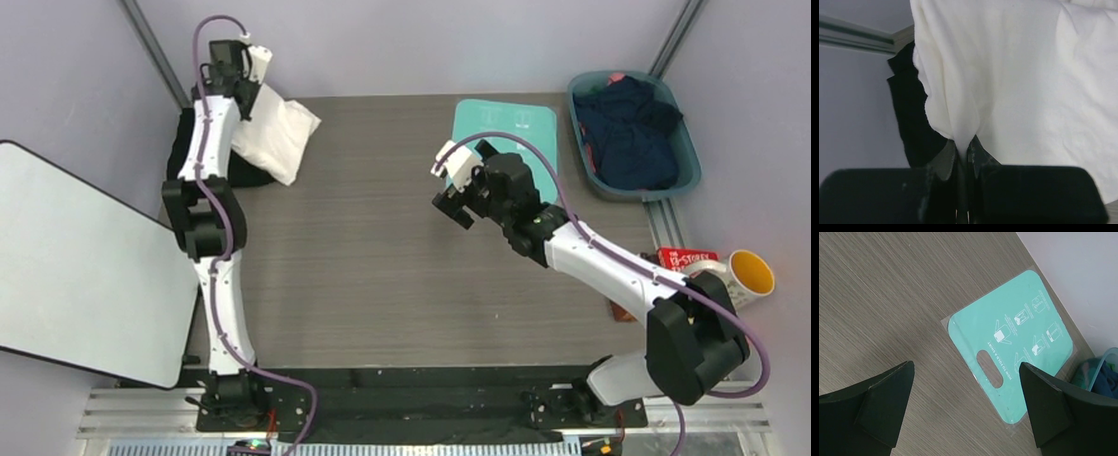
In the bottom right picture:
1. Would lining up on the teal board at (1015,372) mean heading right?
Yes
2. Project the fingertip-to-teal board at (1015,372) vector onto the approach axis: how long is it (metres)?
Around 0.119 m to go.
